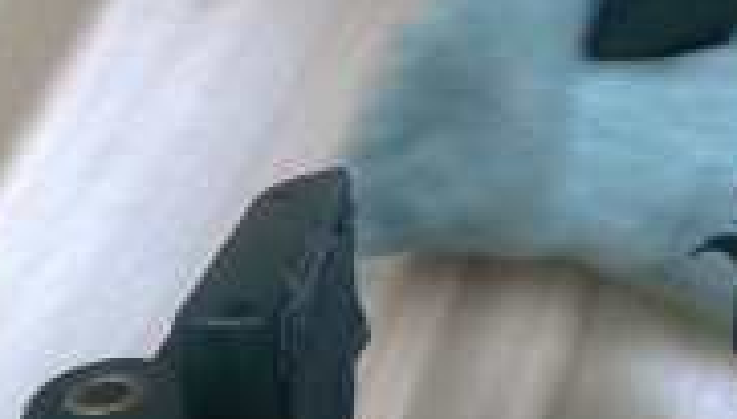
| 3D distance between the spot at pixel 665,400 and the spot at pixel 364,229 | 51 millimeters |
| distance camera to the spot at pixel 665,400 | 121 millimeters |
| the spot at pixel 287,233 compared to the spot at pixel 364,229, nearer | the spot at pixel 287,233 |
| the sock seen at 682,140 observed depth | 102 millimeters |
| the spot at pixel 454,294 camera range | 130 millimeters |
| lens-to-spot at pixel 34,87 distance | 149 millimeters |
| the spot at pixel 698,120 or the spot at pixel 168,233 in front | the spot at pixel 698,120 |
